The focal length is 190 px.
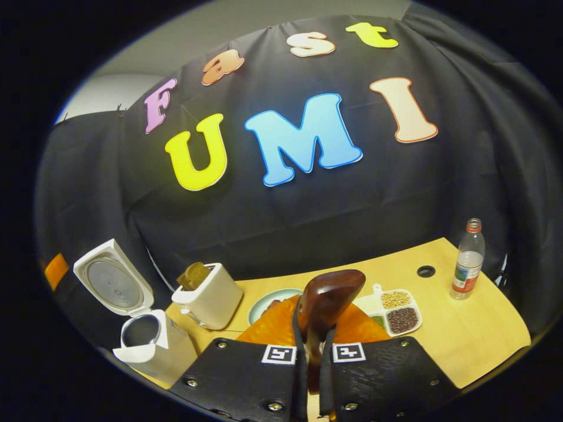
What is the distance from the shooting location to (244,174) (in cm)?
66.1

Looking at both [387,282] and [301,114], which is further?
[301,114]

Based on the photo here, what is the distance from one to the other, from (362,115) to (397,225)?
0.449m

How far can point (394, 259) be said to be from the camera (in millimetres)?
507

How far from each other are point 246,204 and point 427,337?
708 millimetres

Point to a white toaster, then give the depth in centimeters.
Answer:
(211, 299), 46.1 centimeters

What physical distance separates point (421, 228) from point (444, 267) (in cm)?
21.6

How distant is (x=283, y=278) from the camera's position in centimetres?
64.8

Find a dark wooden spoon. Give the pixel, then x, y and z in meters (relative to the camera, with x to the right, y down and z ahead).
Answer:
[330, 302], at (0.022, 0.051, 0.079)

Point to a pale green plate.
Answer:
(267, 302)

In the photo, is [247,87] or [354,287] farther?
[247,87]

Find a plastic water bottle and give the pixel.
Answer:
(468, 261)

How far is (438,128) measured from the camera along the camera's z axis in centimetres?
41.2

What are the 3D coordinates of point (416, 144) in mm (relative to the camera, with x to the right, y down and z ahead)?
(434, -260, 466)

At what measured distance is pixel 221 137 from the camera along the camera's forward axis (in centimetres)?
65.2

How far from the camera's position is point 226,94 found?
1.998 feet

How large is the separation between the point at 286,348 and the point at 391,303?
0.423m

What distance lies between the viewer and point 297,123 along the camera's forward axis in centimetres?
57.2

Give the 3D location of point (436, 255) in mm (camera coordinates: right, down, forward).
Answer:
(470, 159, 417)

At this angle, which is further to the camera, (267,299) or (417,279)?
(267,299)

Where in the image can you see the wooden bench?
[463,327]

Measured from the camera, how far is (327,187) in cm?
59.3

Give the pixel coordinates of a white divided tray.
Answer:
(395, 310)
